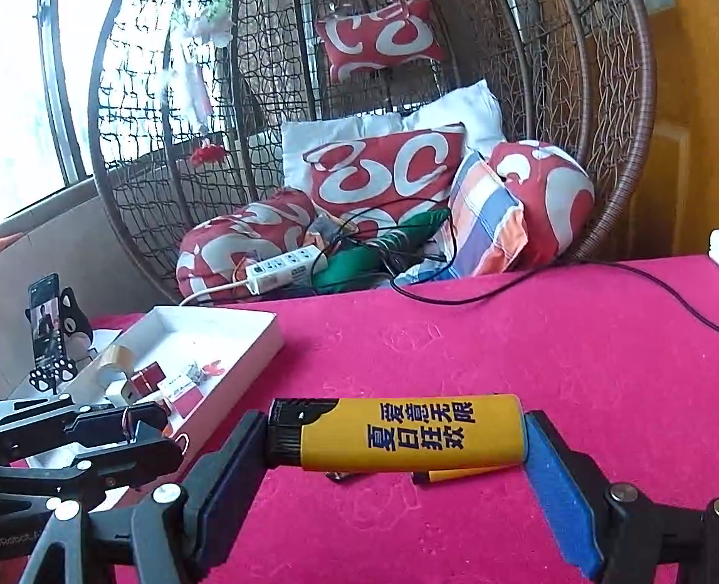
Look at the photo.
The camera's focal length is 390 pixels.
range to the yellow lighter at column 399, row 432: 4.1 inches
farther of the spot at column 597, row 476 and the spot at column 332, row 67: the spot at column 332, row 67
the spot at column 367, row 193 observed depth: 33.2 inches
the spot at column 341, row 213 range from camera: 33.4 inches
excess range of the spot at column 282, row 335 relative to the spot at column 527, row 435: 13.0 inches
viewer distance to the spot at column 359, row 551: 8.0 inches
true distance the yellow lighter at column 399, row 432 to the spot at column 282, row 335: 13.4 inches
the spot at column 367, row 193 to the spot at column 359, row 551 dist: 29.4 inches
